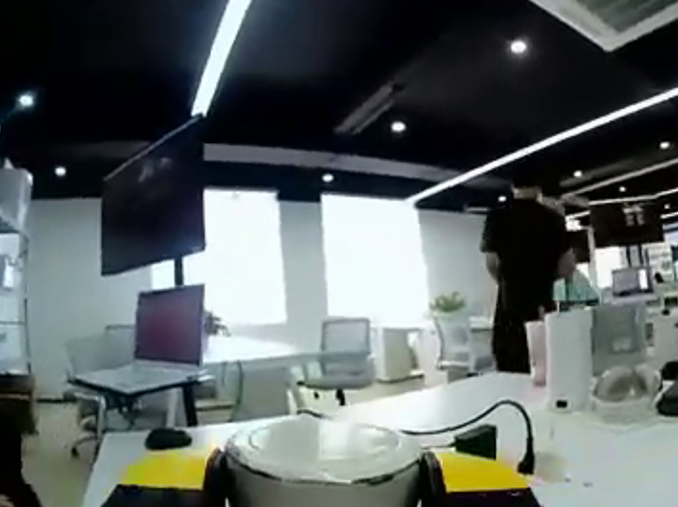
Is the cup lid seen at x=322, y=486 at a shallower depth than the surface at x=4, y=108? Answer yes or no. yes
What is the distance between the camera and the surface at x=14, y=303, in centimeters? roughly 267.4 centimeters
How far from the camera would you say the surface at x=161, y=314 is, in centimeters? roughly 110.4 centimeters
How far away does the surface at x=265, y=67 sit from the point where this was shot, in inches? roughly 120.6 inches
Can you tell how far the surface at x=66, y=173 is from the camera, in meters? roughly 3.858 meters
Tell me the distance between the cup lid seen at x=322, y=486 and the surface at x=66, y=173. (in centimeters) roughly 502.1 centimeters
